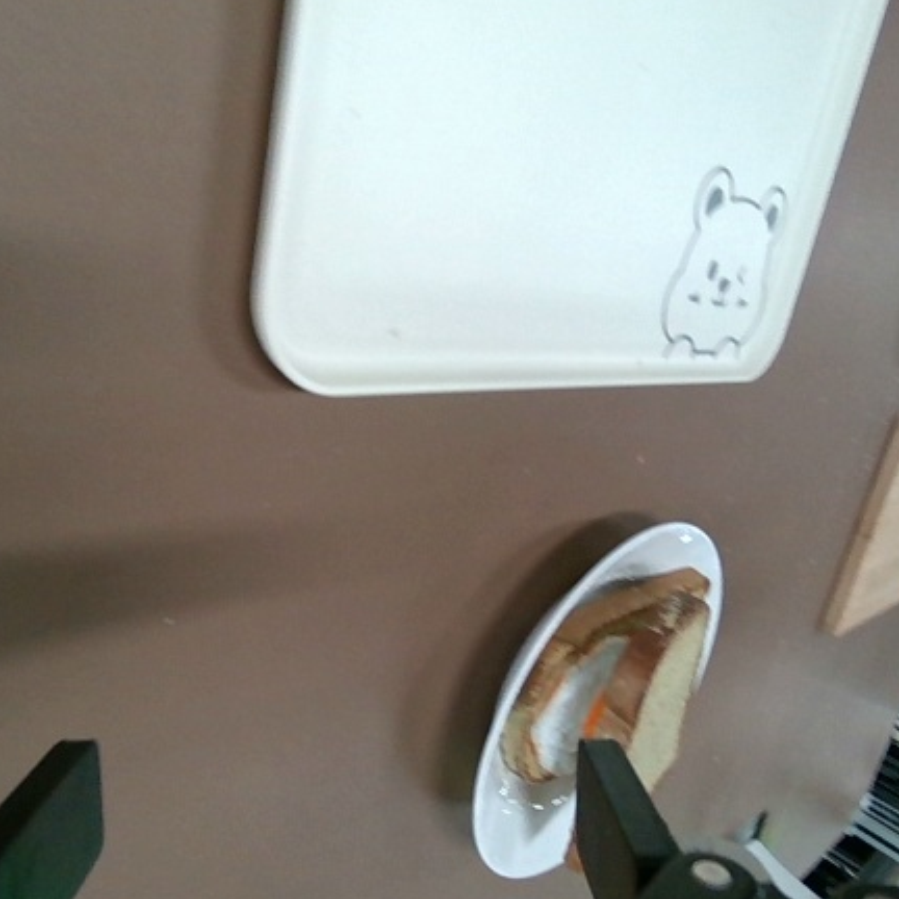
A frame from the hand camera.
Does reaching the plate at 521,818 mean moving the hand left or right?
right
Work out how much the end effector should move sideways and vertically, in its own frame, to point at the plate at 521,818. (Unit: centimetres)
right: 8.4 and down: 17.5
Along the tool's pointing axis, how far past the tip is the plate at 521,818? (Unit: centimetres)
28.5
